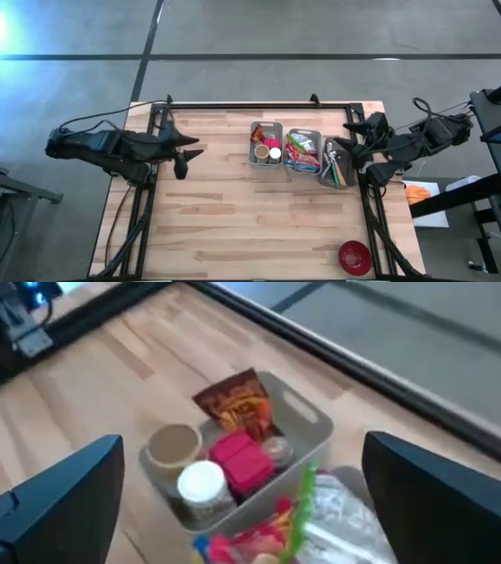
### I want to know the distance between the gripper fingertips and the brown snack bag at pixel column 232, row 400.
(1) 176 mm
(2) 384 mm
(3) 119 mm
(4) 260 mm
(2)

